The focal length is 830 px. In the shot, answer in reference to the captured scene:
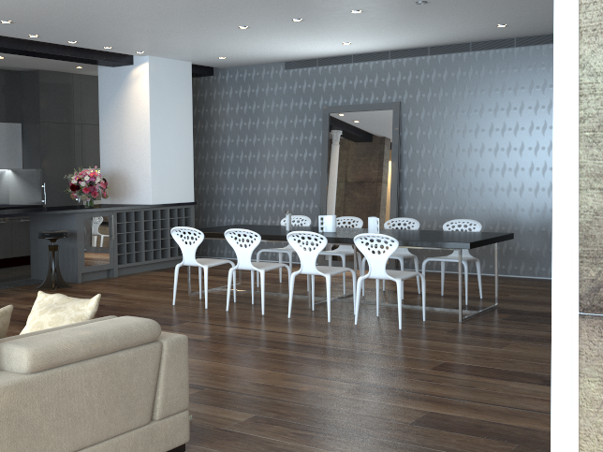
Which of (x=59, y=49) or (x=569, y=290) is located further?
(x=59, y=49)

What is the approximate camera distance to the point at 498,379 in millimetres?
5570

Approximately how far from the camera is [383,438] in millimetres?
4364

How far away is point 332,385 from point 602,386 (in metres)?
3.27

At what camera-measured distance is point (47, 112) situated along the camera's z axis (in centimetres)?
1263

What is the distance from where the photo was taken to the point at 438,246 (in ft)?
24.8

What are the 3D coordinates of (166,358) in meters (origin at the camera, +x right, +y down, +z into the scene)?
(-0.65, 0.64, 3.97)

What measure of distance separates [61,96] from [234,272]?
5.74 m

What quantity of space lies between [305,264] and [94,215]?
3951 mm

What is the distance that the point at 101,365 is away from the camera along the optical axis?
3.61m

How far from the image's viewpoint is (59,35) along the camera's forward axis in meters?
9.41

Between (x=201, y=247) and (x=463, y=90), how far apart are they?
492 cm

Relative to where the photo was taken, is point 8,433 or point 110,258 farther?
point 110,258

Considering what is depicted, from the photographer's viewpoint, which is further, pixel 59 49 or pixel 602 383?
pixel 59 49

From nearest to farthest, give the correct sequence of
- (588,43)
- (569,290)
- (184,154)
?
(588,43) < (569,290) < (184,154)

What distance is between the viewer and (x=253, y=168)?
1268 cm

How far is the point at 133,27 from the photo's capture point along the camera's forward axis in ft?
29.7

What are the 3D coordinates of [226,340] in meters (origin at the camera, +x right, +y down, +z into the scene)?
(-0.62, 0.94, 6.85)

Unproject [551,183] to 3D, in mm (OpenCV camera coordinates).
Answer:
(3039, -518, 10347)

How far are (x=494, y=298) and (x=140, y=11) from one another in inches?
186

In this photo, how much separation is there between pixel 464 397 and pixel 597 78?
10.7ft

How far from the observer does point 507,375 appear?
5671mm

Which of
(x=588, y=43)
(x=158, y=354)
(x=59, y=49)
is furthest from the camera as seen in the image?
(x=59, y=49)
